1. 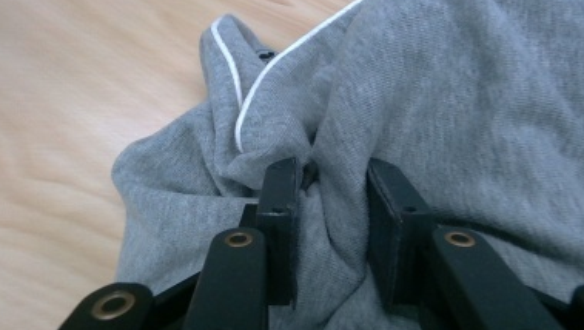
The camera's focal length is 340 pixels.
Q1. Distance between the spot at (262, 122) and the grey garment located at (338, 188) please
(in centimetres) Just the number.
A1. 3.8

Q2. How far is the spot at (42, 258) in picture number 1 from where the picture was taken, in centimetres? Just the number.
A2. 13.9

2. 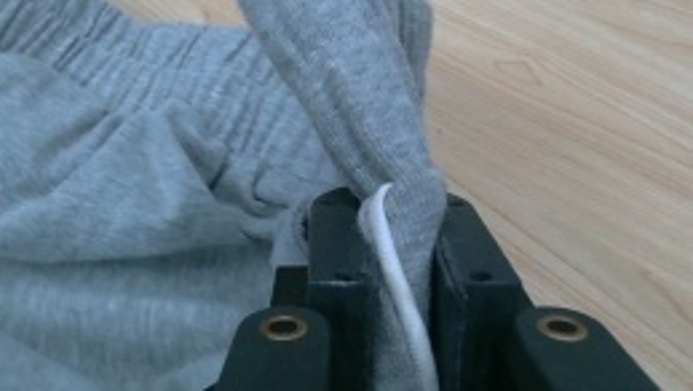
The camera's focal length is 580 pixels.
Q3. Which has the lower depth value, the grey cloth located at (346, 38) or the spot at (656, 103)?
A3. grey cloth located at (346, 38)

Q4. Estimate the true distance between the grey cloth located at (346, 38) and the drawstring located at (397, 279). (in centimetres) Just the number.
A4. 4.2

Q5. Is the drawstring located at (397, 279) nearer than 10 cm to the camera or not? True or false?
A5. True

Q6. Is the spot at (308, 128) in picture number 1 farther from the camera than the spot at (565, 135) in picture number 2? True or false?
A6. False

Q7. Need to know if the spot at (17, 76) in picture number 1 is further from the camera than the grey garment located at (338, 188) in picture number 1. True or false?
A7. True

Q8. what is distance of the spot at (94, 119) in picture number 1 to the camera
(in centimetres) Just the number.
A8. 16.6

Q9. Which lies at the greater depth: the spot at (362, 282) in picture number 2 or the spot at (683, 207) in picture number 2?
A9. spot at (683, 207) in picture number 2

